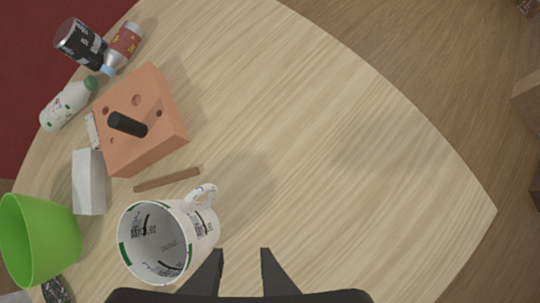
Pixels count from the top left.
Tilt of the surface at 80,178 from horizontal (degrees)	0°
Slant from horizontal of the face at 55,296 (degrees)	1°
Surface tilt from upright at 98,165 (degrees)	0°
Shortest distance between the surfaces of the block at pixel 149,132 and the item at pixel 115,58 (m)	0.051 m
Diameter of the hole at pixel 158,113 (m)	0.010 m
